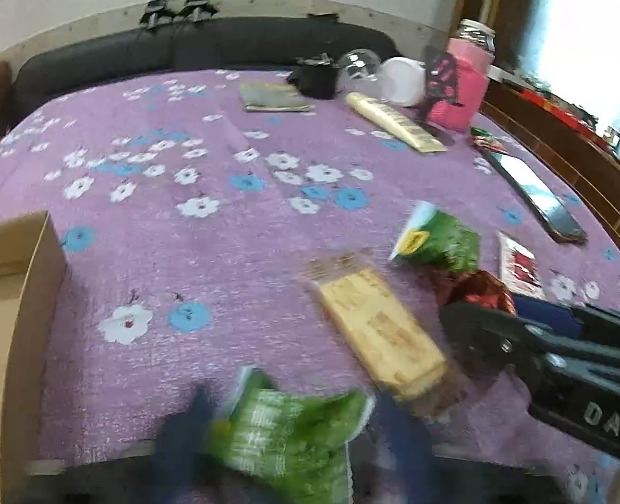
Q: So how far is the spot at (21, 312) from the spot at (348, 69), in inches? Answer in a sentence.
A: It's about 19.5 in.
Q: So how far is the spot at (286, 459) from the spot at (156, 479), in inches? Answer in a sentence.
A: It's about 1.6 in.
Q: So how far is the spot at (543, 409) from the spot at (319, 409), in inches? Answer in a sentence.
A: It's about 2.7 in.
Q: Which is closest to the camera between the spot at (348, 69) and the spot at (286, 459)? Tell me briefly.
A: Looks like the spot at (286, 459).
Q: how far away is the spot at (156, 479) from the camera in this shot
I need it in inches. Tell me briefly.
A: 2.2 in or so.
